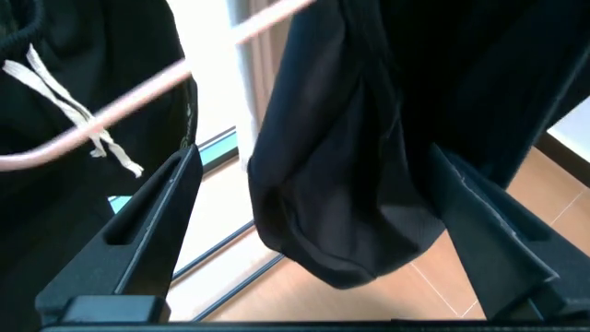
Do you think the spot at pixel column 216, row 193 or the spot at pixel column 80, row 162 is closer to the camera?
spot at pixel column 80, row 162
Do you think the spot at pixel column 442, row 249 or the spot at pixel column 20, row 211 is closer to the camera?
spot at pixel column 20, row 211
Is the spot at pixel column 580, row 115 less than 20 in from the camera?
No
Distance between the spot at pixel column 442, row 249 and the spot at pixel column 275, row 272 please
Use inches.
24.2
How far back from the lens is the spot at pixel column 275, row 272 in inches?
41.4
